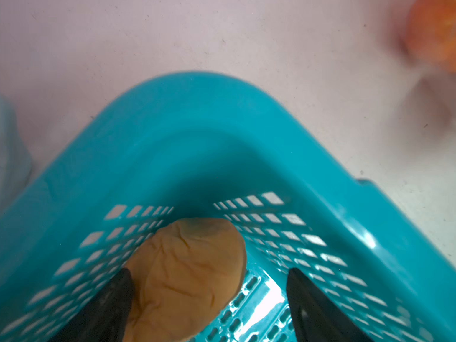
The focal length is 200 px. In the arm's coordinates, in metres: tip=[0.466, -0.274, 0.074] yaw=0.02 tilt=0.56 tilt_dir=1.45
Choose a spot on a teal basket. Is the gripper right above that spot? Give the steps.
Teal basket: at (392, 284)
Spot straight below the gripper: (208, 281)
Gap right in the picture ≈ 0.052 m
Gap up in the picture ≈ 0.015 m
Picture right, in the arm's axes = (cos(yaw), sin(yaw)) = (cos(0.02), sin(0.02)) = (1.000, 0.020)
Picture up, in the arm's axes = (-sin(yaw), cos(yaw)) = (-0.020, 1.000)
Move = gap right × picture right + gap up × picture up = 0.052 × (1.000, 0.020) + 0.015 × (-0.020, 1.000) = (0.052, 0.016) m
Goal = tip + move = (0.466, -0.274) + (0.052, 0.016) = (0.518, -0.258) m
Distance to move = √(0.052² + 0.016²) = 0.054 m
Lined up (within 0.02 m)? 0.054 ≥ 0.02, so no
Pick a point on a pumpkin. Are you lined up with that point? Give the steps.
Pumpkin: at (443, 31)
Spot straight below the gripper: (208, 281)
Gap right in the picture ≈ 0.170 m
Gap up in the picture ≈ 0.146 m
Picture right, in the arm's axes = (cos(yaw), sin(yaw)) = (cos(0.02), sin(0.02)) = (1.000, 0.020)
Picture up, in the arm's axes = (-sin(yaw), cos(yaw)) = (-0.020, 1.000)
Move = gap right × picture right + gap up × picture up = 0.170 × (1.000, 0.020) + 0.146 × (-0.020, 1.000) = (0.167, 0.149) m
Goal = tip + move = (0.466, -0.274) + (0.167, 0.149) = (0.633, -0.125) m
Distance to move = √(0.167² + 0.149²) = 0.224 m
Lined up (within 0.02 m)? 0.224 ≥ 0.02, so no
